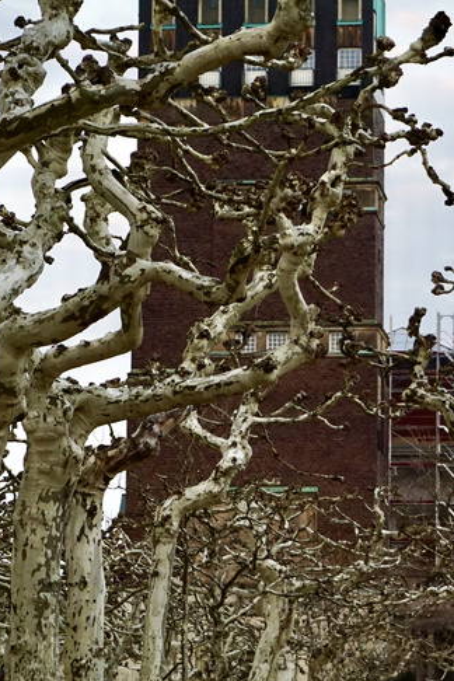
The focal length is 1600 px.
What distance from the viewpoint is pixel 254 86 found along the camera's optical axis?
51.2 feet

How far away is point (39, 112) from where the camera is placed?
1115 centimetres

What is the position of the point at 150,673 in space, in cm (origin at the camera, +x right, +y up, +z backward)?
(-116, -505, -2415)

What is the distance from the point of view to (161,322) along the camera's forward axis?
66972 mm

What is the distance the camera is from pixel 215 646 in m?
29.9

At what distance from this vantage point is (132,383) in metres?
22.3

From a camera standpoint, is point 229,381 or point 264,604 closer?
point 229,381

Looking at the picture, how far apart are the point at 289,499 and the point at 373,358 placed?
11.9 meters

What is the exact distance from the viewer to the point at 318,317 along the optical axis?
2356cm

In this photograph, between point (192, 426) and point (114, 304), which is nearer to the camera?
point (114, 304)

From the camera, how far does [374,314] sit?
67.7 meters

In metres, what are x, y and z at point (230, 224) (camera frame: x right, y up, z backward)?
(0.16, 4.81, -67.40)

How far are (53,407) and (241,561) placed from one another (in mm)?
12019

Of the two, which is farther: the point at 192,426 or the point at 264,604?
the point at 264,604

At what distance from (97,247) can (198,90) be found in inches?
210

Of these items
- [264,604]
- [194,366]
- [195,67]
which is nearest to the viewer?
[195,67]

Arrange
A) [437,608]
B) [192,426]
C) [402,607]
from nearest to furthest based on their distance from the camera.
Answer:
[192,426], [402,607], [437,608]

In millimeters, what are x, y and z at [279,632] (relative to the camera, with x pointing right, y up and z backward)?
(1157, -6471, -35209)

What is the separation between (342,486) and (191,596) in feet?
68.4

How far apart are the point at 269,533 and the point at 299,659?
874 inches

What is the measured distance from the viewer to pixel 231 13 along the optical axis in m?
60.8

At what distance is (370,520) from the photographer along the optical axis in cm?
5888

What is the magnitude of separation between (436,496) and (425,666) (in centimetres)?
2147
